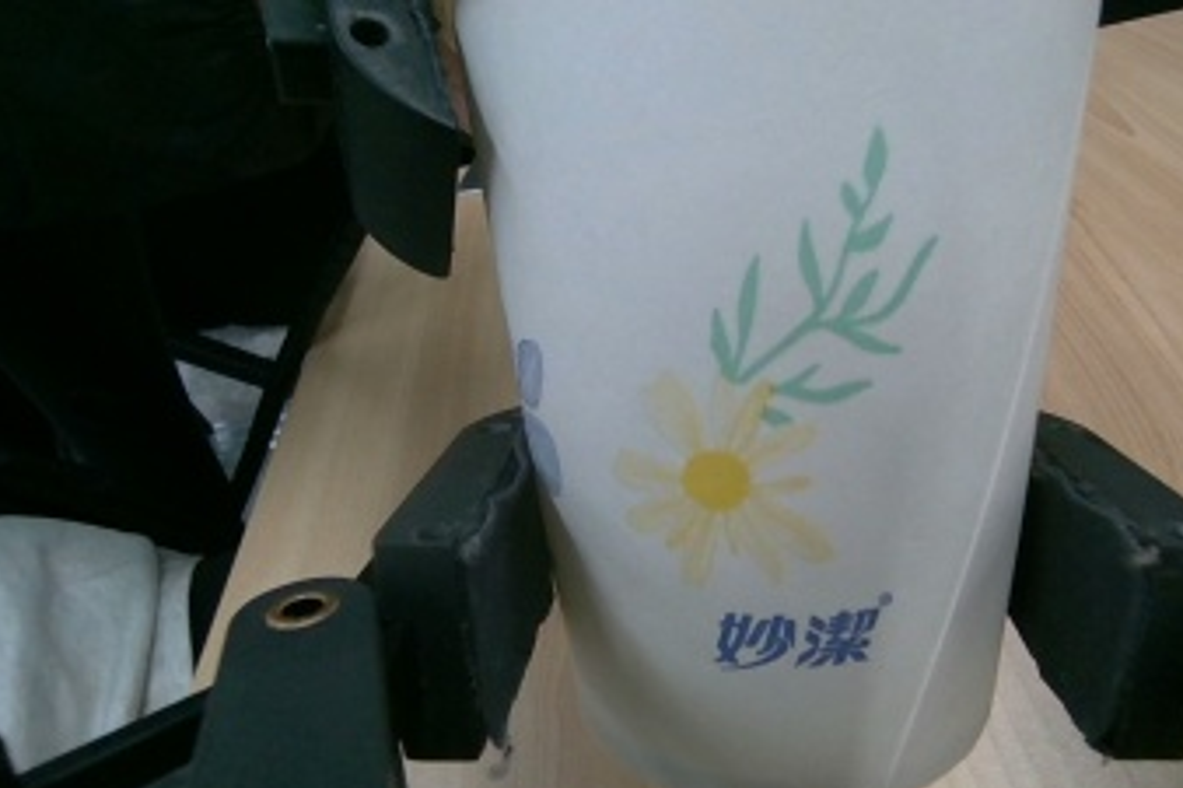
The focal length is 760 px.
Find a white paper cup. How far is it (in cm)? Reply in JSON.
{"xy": [782, 166], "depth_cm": 6.0}
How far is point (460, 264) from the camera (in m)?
0.38
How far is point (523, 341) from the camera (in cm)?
7.7
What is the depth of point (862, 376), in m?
0.07
